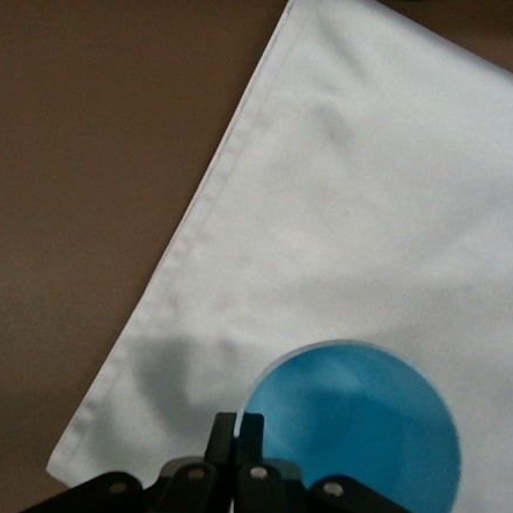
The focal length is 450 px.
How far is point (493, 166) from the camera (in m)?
0.289
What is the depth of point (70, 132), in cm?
27.3
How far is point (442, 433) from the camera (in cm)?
16.6
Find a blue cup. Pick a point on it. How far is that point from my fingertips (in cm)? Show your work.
Where the fingertips would meet: at (238, 452), depth ≈ 16.4 cm
Blue cup: at (356, 434), depth ≈ 20.5 cm
Ahead = object depth - fingertip depth = 20.5 - 16.4 = 4.1 cm
Right of the fingertips ≈ 5.1 cm
Down from the fingertips ≈ 0.7 cm
Distance = sqrt(ahead^2 + right^2 + down^2) = sqrt(4.1^2 + 5.1^2 + 0.7^2) = 6.6 cm
